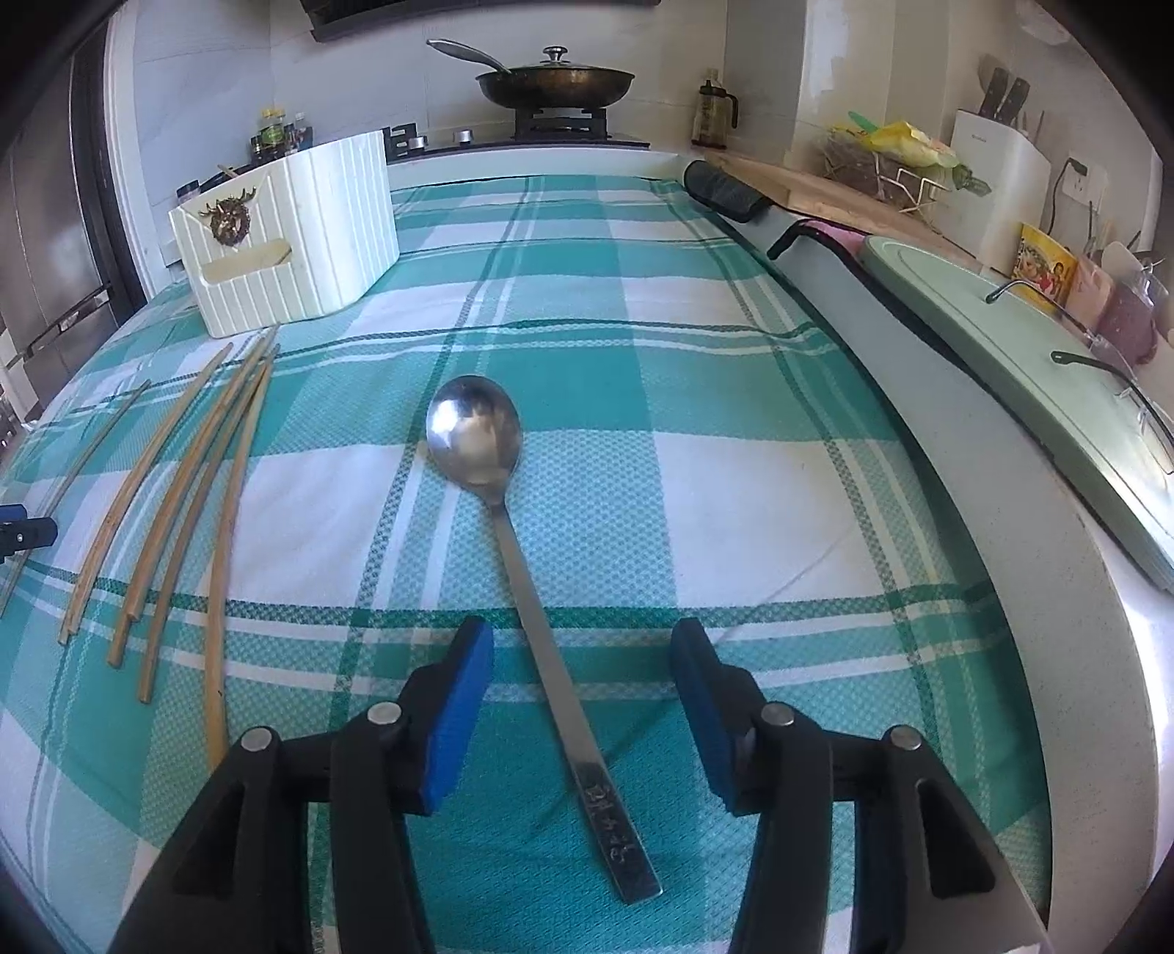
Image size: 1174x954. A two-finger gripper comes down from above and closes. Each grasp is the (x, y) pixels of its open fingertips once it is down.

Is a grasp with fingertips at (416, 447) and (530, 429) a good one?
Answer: Yes

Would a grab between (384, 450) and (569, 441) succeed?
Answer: Yes

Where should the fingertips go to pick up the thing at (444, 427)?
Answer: [[403, 462], [542, 430]]

